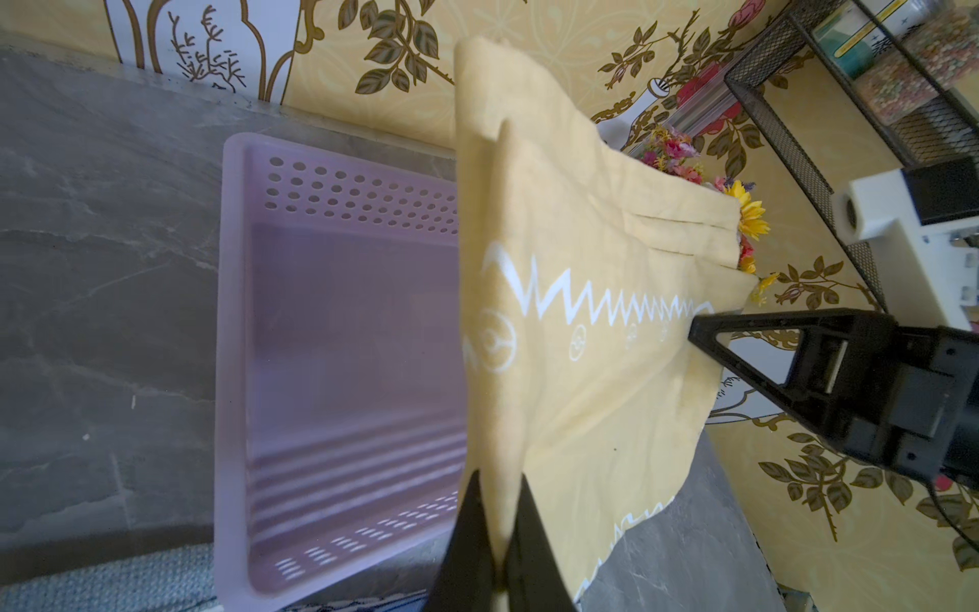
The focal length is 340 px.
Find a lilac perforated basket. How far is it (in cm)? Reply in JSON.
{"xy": [341, 409], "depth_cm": 26.5}
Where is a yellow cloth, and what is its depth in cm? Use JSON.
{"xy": [599, 245], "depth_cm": 12.9}
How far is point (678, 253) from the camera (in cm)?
19.5
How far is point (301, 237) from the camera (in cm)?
30.3
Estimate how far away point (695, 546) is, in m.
0.436
